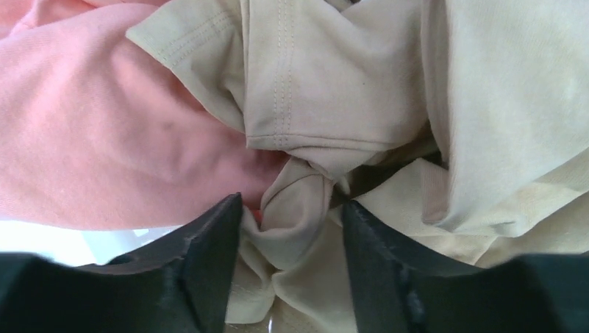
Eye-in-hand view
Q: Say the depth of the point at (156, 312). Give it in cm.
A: 6.1 cm
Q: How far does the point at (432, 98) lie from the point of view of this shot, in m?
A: 0.105 m
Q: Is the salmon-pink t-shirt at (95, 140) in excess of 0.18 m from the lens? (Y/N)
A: N
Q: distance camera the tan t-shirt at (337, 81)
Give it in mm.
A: 124 mm
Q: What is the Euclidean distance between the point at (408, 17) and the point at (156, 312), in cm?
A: 11.9 cm
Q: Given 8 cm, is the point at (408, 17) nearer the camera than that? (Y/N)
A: N
